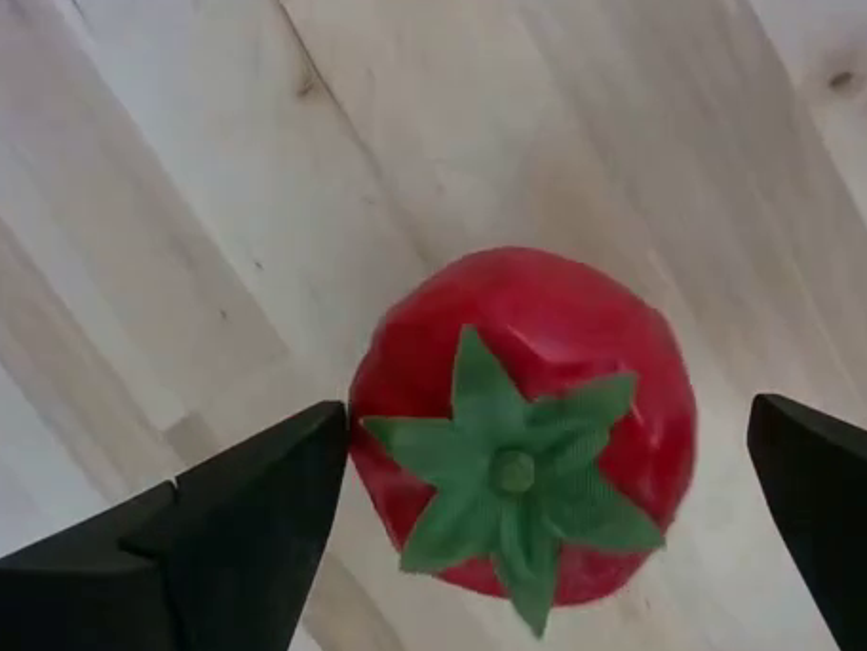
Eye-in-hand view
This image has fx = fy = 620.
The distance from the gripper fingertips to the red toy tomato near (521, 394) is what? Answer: Approx. 1.9cm.
